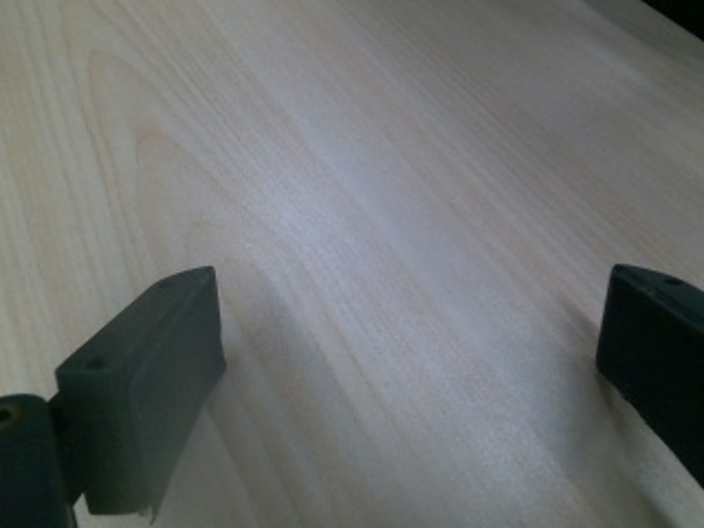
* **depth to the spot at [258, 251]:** 11.7 centimeters
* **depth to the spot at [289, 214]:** 12.2 centimeters
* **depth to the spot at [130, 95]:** 14.5 centimeters
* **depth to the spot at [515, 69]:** 14.4 centimeters
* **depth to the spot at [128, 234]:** 12.1 centimeters
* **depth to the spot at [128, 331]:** 6.6 centimeters
